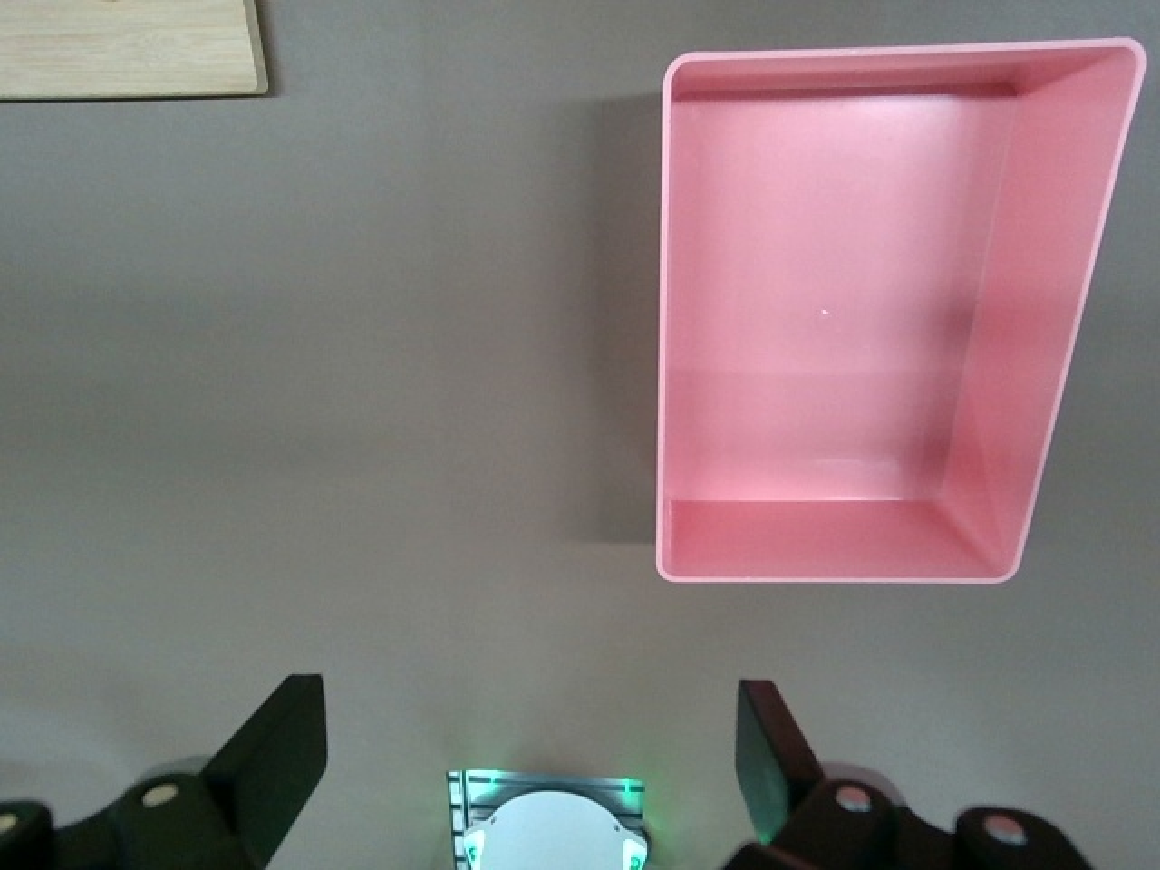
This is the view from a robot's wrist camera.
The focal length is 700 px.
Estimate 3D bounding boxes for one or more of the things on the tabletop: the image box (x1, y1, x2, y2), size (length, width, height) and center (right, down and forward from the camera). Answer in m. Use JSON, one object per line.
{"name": "pink plastic bin", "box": [658, 40, 1146, 582], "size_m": [0.320, 0.234, 0.094], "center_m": [0.173, -0.068, 0.459]}

